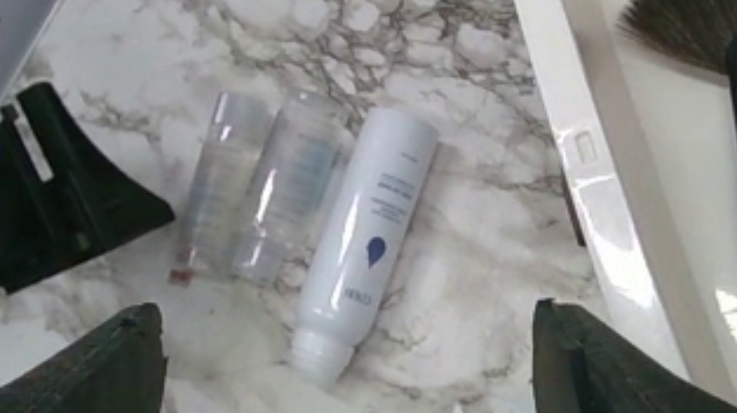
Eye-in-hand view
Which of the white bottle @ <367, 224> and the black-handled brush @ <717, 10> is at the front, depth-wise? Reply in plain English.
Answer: Measured from the camera, the closer of the white bottle @ <367, 224> and the black-handled brush @ <717, 10> is the black-handled brush.
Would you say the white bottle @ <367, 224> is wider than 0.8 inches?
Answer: yep
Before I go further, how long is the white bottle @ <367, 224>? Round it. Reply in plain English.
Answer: The object referred to as the white bottle @ <367, 224> is roughly 6 inches long.
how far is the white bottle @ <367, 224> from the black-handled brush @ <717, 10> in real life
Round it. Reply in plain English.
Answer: In the real scene, the black-handled brush @ <717, 10> and the white bottle @ <367, 224> are separated by 10 inches, point to point.
